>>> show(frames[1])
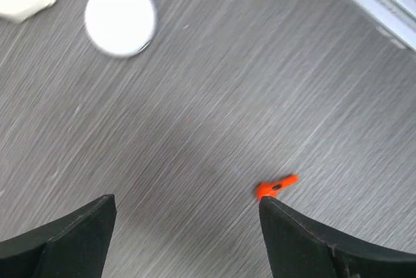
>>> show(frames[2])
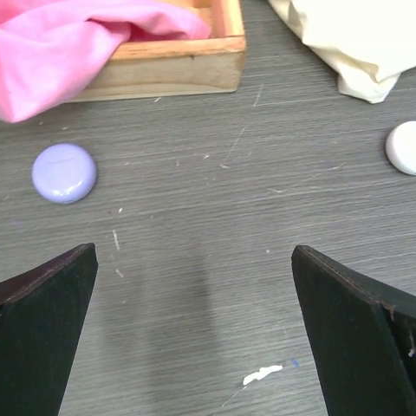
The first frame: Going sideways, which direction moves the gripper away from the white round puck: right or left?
right
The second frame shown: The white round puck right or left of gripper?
right
